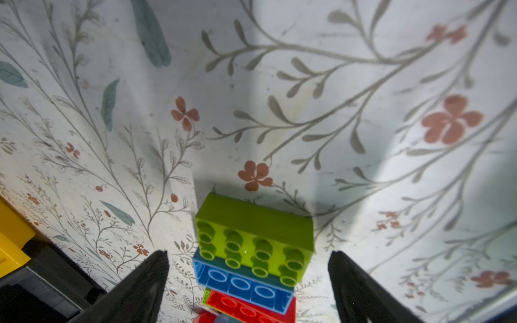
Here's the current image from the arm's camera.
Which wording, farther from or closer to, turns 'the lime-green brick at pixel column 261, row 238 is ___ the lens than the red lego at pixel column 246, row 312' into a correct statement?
Closer to.
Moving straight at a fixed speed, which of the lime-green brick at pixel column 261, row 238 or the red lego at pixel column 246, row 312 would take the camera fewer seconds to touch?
The lime-green brick.
